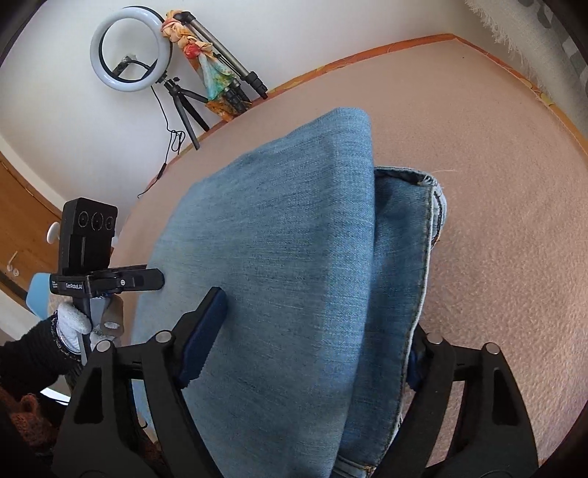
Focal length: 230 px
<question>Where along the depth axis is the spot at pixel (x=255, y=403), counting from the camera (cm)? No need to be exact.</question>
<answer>approximately 8cm</answer>
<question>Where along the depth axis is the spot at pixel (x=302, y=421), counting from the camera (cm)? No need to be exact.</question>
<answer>approximately 7cm</answer>
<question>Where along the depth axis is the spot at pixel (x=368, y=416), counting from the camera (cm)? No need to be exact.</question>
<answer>approximately 6cm</answer>
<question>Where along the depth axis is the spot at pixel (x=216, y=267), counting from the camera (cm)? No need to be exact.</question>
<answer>approximately 13cm</answer>
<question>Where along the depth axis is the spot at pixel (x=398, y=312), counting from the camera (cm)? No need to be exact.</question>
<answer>approximately 8cm</answer>
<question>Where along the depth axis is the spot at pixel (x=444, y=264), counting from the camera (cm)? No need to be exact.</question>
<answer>approximately 10cm</answer>
